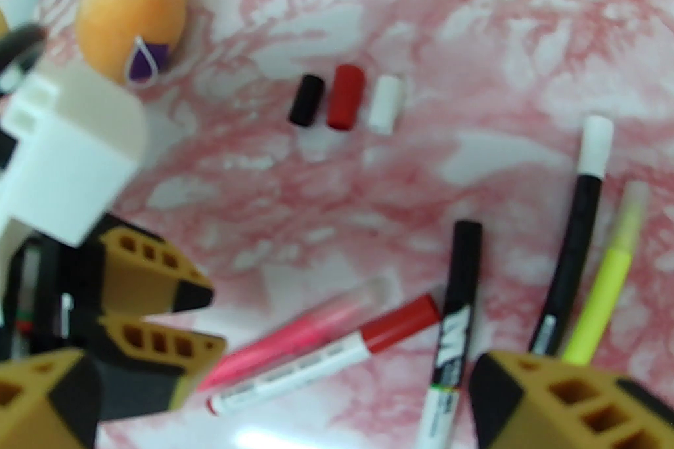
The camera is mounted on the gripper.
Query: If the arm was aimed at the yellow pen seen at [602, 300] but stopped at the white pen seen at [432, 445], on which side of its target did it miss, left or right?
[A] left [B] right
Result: A
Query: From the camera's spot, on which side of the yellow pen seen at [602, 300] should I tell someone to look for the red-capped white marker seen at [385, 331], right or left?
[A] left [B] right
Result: A
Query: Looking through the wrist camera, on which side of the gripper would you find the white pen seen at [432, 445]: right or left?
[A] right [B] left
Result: A
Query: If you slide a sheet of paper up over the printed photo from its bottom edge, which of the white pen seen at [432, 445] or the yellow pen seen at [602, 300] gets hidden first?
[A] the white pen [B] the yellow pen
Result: A
